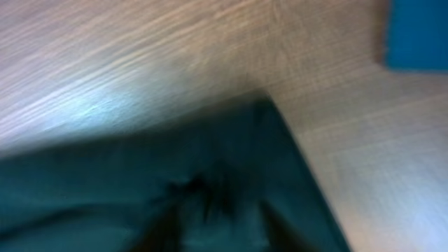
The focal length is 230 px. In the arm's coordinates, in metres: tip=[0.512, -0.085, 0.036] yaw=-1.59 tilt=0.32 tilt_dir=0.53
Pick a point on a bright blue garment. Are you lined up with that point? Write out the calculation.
Bright blue garment: pixel (417, 34)
Where the gripper would land: (232, 175)
Offset right in the image ≈ 0.081 m
Offset up in the image ≈ 0.074 m
Image right, in the arm's axes = (cos(yaw), sin(yaw)) = (cos(-1.59), sin(-1.59)) = (-0.019, -1.000)
Image up, in the arm's axes = (-sin(yaw), cos(yaw)) = (1.000, -0.019)
Move = offset right * image right + offset up * image up = 0.081 * (-0.019, -1.000) + 0.074 * (1.000, -0.019) = (0.072, -0.082) m
Target = tip + move = (0.512, -0.085) + (0.072, -0.082) = (0.584, -0.167) m
Distance to move = sqrt(0.072^2 + (-0.082)^2) = 0.109 m
Lined up (within 0.02 m)? 0.109 >= 0.02, so no
